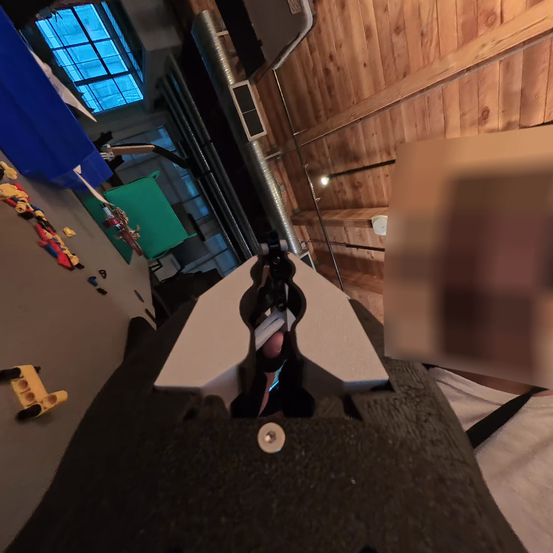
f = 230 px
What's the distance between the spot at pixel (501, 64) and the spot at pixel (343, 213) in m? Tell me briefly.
About 2.12 metres apart.
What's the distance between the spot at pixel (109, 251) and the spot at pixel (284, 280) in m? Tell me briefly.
About 0.57 metres apart.
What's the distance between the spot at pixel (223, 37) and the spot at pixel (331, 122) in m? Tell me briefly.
About 2.00 metres apart.
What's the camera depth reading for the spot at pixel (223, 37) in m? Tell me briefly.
About 3.09 metres.
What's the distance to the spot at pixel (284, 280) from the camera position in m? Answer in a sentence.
It's 0.15 metres away.
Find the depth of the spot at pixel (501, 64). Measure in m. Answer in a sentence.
It's 1.70 metres away.
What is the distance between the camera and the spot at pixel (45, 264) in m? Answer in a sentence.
The camera is 0.24 metres from the spot at pixel (45, 264).
